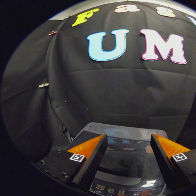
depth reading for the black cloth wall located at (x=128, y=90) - 58.3 centimeters
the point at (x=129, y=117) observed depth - 64.4 centimeters
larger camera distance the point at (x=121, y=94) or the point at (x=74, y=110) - The point at (x=74, y=110)
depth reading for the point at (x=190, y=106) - 40.8 centimeters
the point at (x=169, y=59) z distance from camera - 39.8 centimeters
